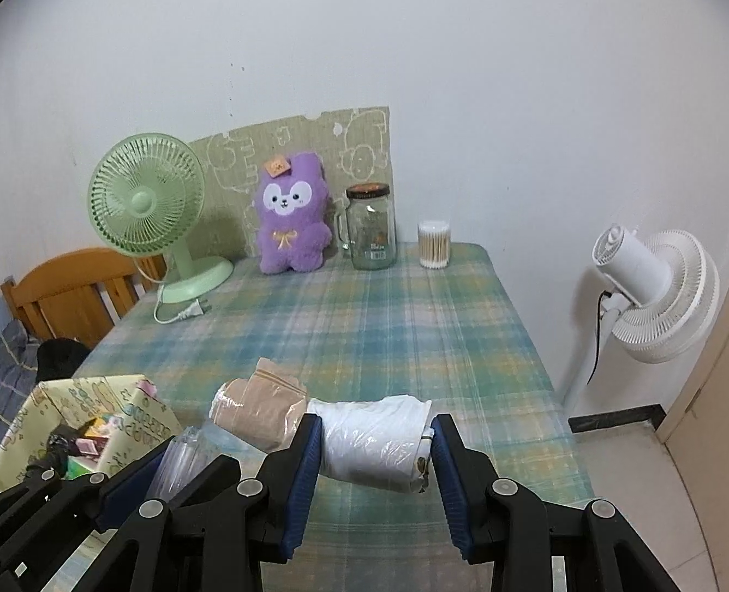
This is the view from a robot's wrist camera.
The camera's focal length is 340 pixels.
The surface at (468,299) and the surface at (411,345) are 0.136 metres apart.
The range from the camera to the surface at (486,369) is 0.345 metres.
Measured point to point, the surface at (410,556) and the surface at (202,156) are 0.744 metres apart.
The surface at (244,293) and the surface at (486,369) sit about 0.417 metres from each other.
The surface at (202,156) is at a depth of 0.608 metres.
Along the camera's viewing axis, the surface at (468,299) is 0.475 metres out.
The surface at (244,293) appears at a camera distance of 0.565 metres.
